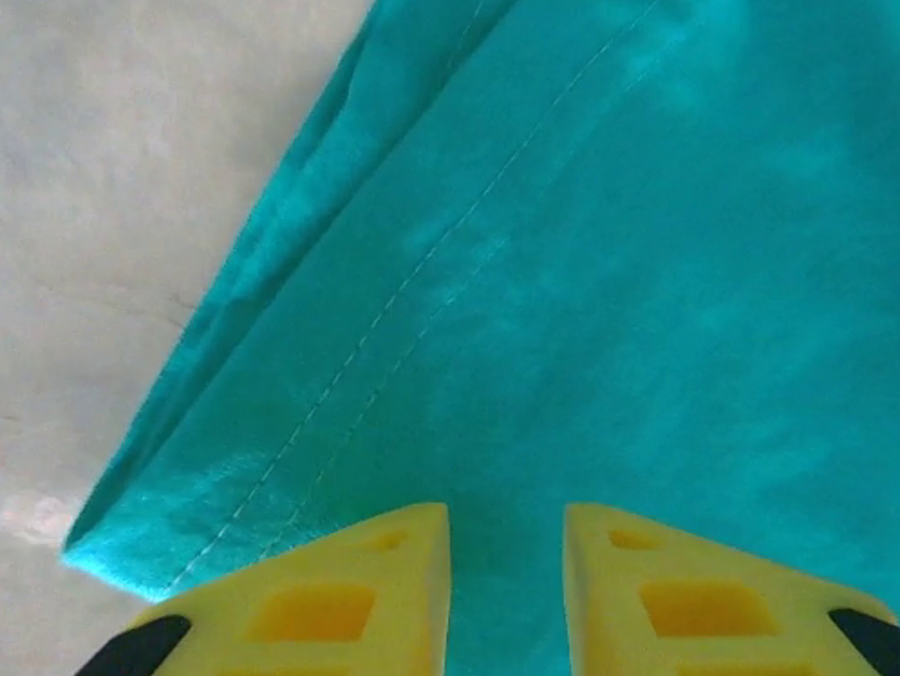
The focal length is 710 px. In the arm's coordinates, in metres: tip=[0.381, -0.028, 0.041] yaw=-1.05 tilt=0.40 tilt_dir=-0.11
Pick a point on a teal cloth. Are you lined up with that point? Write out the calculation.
Teal cloth: pixel (675, 210)
Where the gripper would land: (481, 490)
Offset right in the image ≈ 0.030 m
Offset up in the image ≈ 0.042 m
Image right, in the arm's axes = (cos(yaw), sin(yaw)) = (cos(-1.05), sin(-1.05)) = (0.498, -0.867)
Image up, in the arm's axes = (-sin(yaw), cos(yaw)) = (0.867, 0.498)
Move = offset right · image right + offset up · image up = 0.030 · (0.498, -0.867) + 0.042 · (0.867, 0.498) = (0.051, -0.005) m
Target = tip + move = (0.381, -0.028) + (0.051, -0.005) = (0.432, -0.033) m
Length of the move = √(0.051² + (-0.005)²) = 0.051 m
Lined up (within 0.02 m)? 0.051 ≥ 0.02, so no
